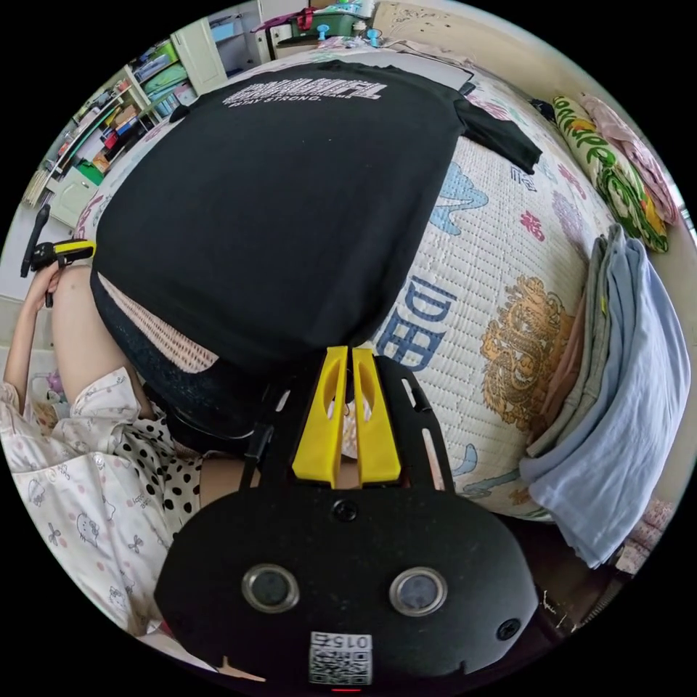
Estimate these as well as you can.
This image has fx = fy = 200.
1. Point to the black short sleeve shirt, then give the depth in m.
column 276, row 203, 0.241m
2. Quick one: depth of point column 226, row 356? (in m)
0.267m
